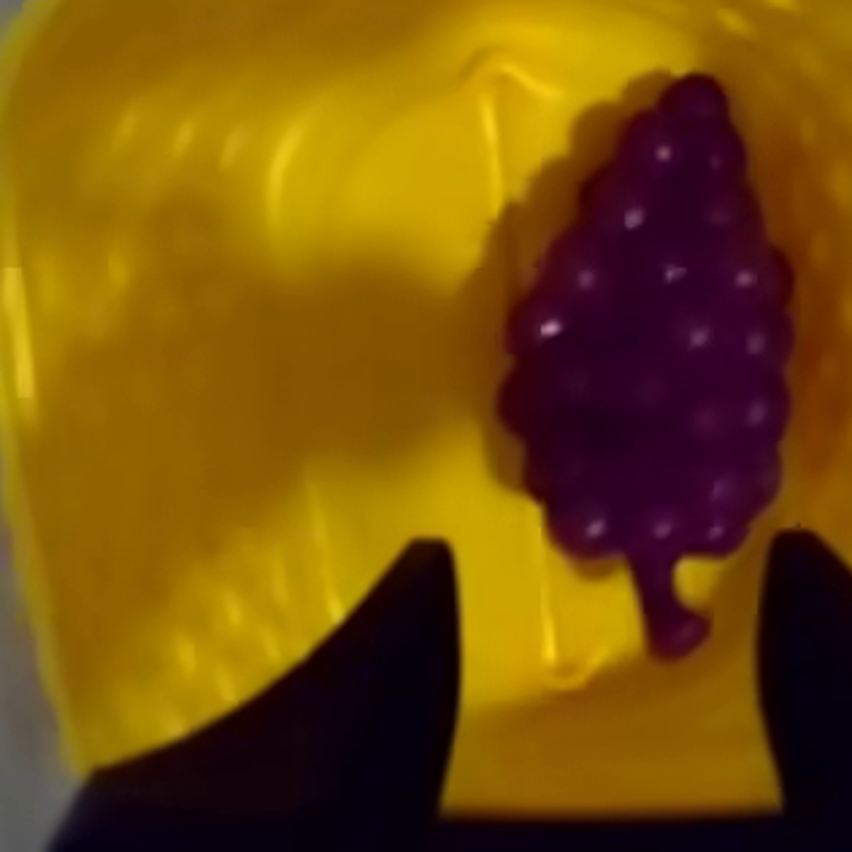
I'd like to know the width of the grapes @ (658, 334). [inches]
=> roughly 3 inches
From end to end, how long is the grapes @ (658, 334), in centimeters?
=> I'd guess 12 centimeters.
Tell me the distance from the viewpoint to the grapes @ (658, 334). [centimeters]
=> It's 24 centimeters away.
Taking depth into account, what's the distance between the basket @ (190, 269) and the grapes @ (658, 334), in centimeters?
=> That's roughly 12 centimeters.
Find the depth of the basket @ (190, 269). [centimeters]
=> Maybe 25 centimeters.
